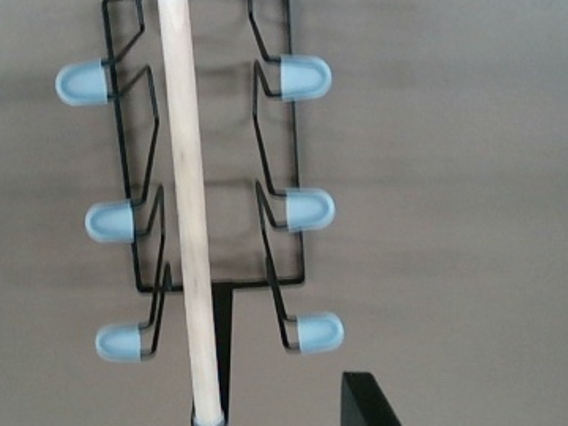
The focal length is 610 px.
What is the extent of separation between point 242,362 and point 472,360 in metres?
0.19

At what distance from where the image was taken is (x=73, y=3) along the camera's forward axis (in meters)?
0.41

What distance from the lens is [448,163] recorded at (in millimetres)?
468

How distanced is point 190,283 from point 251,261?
19.4 centimetres

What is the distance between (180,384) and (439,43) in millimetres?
338

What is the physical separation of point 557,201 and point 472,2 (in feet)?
0.54

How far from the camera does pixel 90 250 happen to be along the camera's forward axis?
473 mm

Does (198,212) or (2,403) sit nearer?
(198,212)

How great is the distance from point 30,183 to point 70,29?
0.12 metres

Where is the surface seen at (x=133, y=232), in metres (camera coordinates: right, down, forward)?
(-0.078, 0.010, 0.311)

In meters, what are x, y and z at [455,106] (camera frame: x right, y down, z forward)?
(0.122, -0.077, 0.454)

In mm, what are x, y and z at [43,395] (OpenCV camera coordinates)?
(-206, 156, 515)

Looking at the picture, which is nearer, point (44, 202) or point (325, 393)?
point (44, 202)

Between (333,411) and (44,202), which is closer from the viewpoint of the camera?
(44,202)

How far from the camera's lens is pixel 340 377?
20.70 inches

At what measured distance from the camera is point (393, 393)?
53.4cm

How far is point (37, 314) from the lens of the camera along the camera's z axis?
1.605 feet

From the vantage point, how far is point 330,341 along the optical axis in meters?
0.34

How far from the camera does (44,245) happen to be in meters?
0.47

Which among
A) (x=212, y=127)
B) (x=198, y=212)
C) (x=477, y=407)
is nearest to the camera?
(x=198, y=212)

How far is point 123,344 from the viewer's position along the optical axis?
0.33 m

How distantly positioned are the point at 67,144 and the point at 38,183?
40mm

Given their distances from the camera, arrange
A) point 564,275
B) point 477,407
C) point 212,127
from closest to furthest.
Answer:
point 212,127 → point 564,275 → point 477,407
